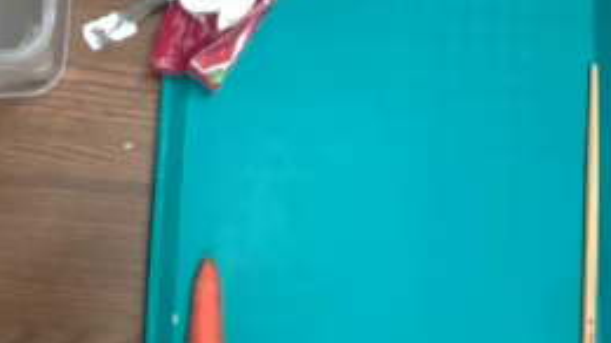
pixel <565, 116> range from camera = 20 inches
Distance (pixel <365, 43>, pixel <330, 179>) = 4 inches
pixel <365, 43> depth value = 20 inches
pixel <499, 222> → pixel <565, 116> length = 3 inches
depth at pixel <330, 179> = 19 inches
